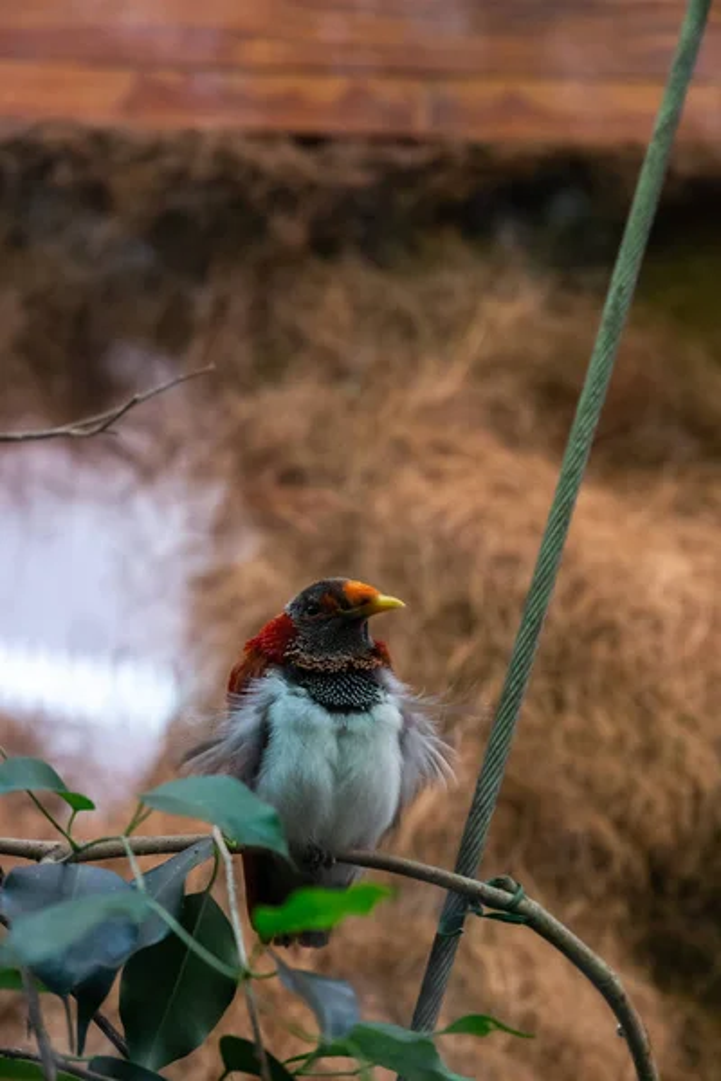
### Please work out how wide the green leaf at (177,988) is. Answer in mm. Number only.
39

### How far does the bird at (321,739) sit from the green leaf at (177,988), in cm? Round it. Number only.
19

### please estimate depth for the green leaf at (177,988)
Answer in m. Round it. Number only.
0.69

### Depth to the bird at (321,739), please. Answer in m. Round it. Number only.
0.87

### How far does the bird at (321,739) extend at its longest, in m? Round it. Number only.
0.17

